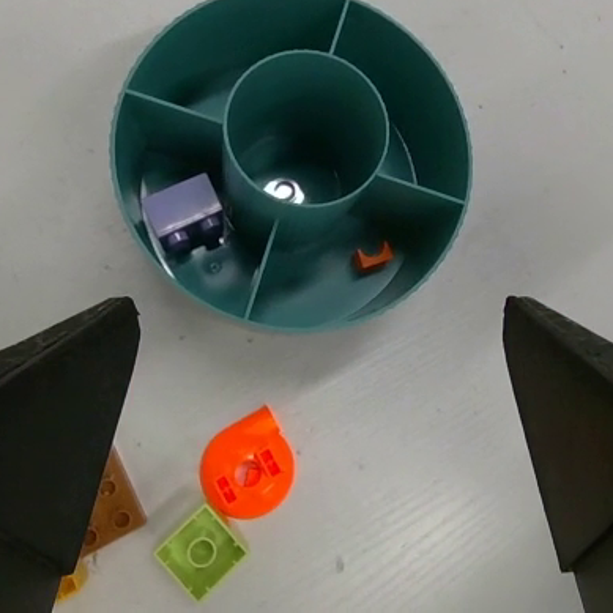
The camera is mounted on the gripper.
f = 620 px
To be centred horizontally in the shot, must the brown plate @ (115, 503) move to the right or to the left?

right

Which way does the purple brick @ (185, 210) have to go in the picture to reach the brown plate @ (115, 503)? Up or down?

down

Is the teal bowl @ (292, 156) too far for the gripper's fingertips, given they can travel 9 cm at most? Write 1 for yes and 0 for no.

1

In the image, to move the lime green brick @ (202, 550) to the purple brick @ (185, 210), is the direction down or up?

up

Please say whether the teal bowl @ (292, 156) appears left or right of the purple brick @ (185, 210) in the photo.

right

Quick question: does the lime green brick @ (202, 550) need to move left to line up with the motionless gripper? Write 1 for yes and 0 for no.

0

